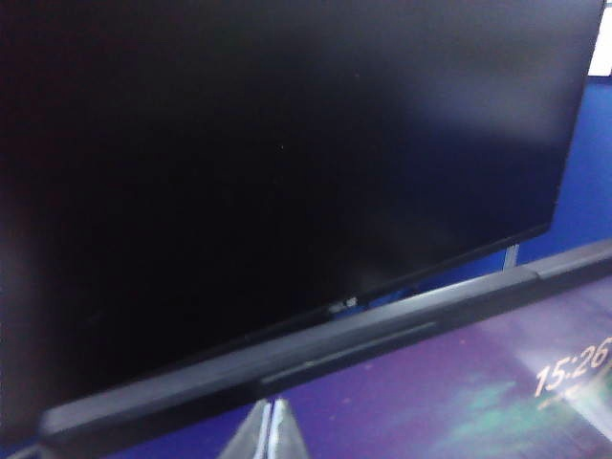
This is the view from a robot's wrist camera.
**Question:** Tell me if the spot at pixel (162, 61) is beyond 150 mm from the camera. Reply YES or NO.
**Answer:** YES

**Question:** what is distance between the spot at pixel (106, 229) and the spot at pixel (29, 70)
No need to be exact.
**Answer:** 77 mm

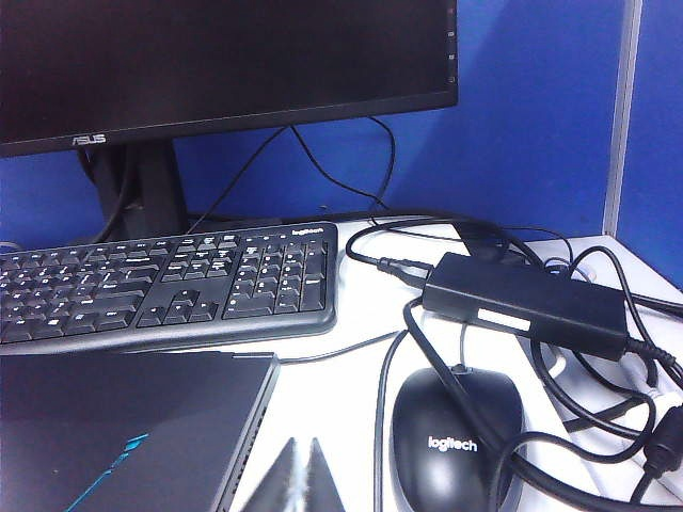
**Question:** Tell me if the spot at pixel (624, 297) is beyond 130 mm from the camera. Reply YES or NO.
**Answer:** YES

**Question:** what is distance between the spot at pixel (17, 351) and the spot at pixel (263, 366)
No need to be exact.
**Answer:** 199 mm

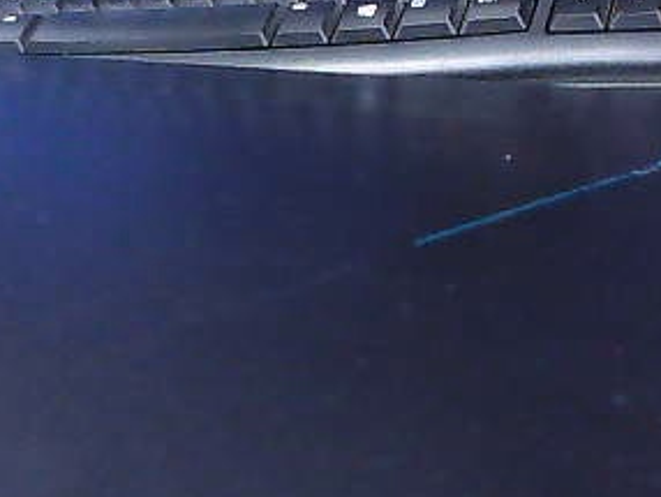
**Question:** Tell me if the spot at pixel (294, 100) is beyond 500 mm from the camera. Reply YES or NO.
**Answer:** NO

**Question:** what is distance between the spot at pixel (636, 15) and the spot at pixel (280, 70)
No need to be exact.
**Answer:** 119 mm

